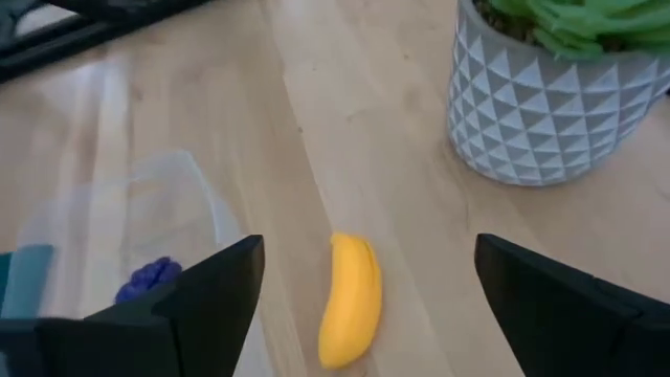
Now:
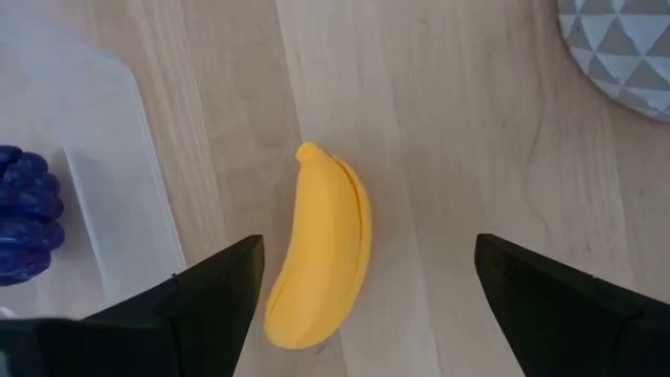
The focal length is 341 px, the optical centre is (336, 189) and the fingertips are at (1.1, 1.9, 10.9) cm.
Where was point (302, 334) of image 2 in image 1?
[338, 344]
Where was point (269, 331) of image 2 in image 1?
[319, 352]
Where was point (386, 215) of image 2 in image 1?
[392, 273]
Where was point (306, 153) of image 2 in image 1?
[337, 237]
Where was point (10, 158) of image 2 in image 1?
[162, 267]
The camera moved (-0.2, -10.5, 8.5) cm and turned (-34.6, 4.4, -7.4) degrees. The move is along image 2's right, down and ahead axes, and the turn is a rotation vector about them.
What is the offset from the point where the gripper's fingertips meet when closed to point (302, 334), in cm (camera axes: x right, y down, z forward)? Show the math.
Same point in image 1: (338, 344)
Lens distortion: small
With the camera's turn undone = (338, 344) rotated by (34.6, -4.4, 7.4) degrees = (306, 126)
Shift in y = 126 - 334 = -208 px
Pixels from centre = 126 - 189 = -63 px
Depth = (focal length × move down - pixels from centre × move ahead) / shift = (341 × (-10.5) - (-63) × 8.5) / (-208) = (-3580.5 - (-535.5)) / (-208) = -3045 / (-208) = 14.6 cm
Right of the camera = (x - centre x) × depth / focal length = (302 - 336) × 14.6 / 341 = -1.5 cm
Down from the camera = (y - centre y) × depth / focal length = (334 - 189) × 14.6 / 341 = 6.2 cm
Offset = (right, down, depth) - fingertips = (-1.5, 6.2, 14.6) - (1.1, 1.9, 10.9) = (-2.6, 4.3, 3.7) cm
Would the fingertips close on that exact spot? no
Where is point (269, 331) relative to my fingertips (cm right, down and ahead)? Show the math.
Same point in image 1: (319, 352)
Lens distortion: small
With the camera's turn undone = (319, 352) rotated by (34.6, -4.4, 7.4) degrees = (288, 131)
Shift in y = 131 - 331 = -200 px
Pixels from centre = 131 - 189 = -58 px
Depth = (focal length × move down - pixels from centre × move ahead) / shift = (341 × (-10.5) - (-58) × 8.5) / (-200) = (-3580.5 - (-493)) / (-200) = -3087.5 / (-200) = 15.4 cm
Right of the camera = (x - centre x) × depth / focal length = (269 - 336) × 15.4 / 341 = -3.0 cm
Down from the camera = (y - centre y) × depth / focal length = (331 - 189) × 15.4 / 341 = 6.4 cm
Offset = (right, down, depth) - fingertips = (-3.0, 6.4, 15.4) - (1.1, 1.9, 10.9) = (-4.1, 4.5, 4.5) cm
Would the fingertips close on that exact spot? no
